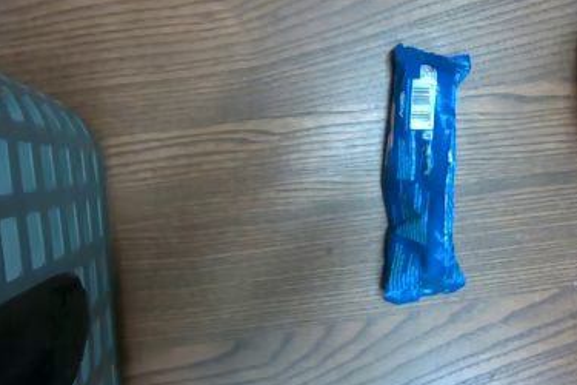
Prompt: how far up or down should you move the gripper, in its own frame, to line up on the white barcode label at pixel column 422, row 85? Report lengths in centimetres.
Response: The gripper should go 6.3 centimetres down.

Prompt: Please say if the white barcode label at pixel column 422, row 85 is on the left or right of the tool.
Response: The white barcode label at pixel column 422, row 85? right.

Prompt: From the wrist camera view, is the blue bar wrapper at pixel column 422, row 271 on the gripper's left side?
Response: No.

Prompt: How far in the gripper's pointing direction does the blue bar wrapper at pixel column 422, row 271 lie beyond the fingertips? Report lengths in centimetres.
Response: Around 21.2 centimetres to go.

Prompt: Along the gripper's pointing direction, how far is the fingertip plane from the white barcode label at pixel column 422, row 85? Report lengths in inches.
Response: Something like 10.8 inches.

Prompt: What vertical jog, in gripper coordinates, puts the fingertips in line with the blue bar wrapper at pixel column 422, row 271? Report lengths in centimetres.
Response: You'd move 18.5 centimetres down.

